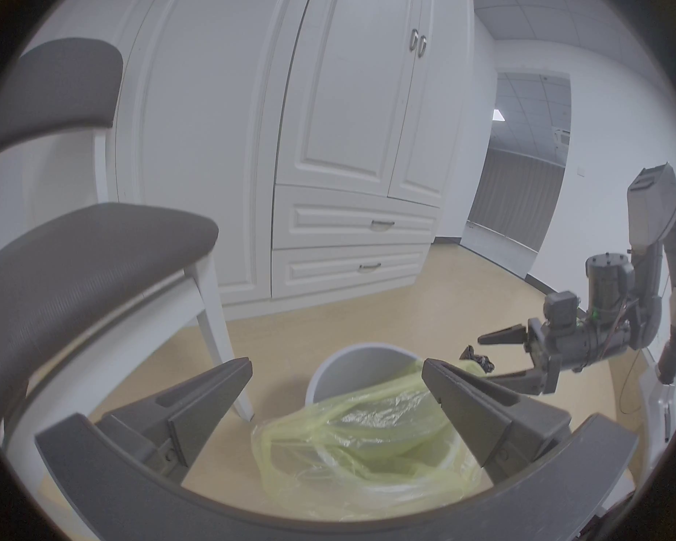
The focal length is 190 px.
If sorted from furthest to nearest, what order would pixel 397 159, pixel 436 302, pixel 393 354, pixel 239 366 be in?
1. pixel 436 302
2. pixel 397 159
3. pixel 393 354
4. pixel 239 366

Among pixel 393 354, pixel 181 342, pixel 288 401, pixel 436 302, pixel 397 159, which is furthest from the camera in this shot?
pixel 436 302

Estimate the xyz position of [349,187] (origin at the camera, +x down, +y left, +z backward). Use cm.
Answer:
(-25.7, -3.6, -55.7)

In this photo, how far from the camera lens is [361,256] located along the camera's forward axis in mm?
723

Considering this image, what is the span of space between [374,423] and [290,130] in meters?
0.59

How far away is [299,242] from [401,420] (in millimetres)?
504

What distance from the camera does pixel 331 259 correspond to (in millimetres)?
665

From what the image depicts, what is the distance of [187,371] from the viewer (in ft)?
1.28

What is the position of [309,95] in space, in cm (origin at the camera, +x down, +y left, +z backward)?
(-43.9, 7.1, -36.4)

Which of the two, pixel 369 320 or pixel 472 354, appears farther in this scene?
pixel 369 320

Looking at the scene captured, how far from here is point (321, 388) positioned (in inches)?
10.10

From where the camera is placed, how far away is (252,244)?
500 millimetres

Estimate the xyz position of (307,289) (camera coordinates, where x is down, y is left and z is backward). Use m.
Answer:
(0.067, 0.109, -0.677)

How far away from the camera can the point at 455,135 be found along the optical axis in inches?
25.78

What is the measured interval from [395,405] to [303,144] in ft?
1.86

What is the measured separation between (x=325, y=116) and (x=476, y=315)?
110.6 centimetres

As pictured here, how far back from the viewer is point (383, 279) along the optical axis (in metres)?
0.88

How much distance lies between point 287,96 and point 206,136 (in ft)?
0.70

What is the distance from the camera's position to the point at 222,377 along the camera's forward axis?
6.6 cm

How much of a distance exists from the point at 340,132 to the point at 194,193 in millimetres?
412

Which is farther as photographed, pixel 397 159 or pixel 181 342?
pixel 397 159

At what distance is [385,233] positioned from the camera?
72.4cm

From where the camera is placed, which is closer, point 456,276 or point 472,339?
point 472,339
